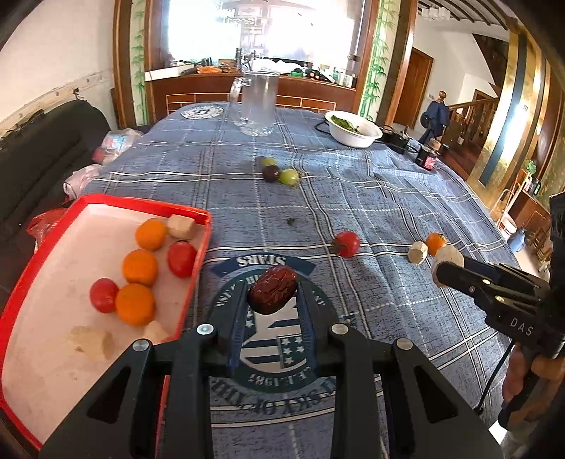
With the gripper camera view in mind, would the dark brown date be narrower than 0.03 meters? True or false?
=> True
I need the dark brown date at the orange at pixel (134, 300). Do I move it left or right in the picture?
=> Left
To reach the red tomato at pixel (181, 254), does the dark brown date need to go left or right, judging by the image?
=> Left
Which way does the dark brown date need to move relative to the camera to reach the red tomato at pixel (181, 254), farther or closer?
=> Farther
